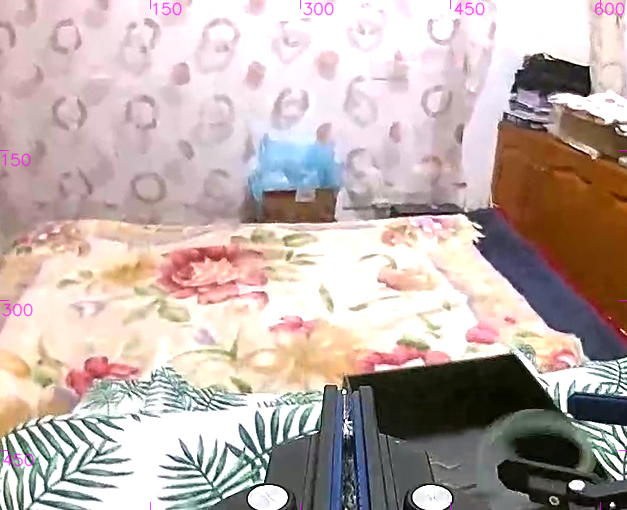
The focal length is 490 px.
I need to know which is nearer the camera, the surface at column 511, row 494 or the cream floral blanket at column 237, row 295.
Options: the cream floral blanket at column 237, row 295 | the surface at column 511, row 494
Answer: the surface at column 511, row 494
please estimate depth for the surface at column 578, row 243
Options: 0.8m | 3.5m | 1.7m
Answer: 1.7m
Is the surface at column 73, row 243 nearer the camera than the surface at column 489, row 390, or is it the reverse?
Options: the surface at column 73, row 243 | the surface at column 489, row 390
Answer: the surface at column 489, row 390
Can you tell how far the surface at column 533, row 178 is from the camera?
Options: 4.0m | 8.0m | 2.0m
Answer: 2.0m
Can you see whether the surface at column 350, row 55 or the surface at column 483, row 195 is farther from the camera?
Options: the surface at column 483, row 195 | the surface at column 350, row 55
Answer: the surface at column 483, row 195
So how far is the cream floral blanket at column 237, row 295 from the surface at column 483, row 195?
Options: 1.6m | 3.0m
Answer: 1.6m
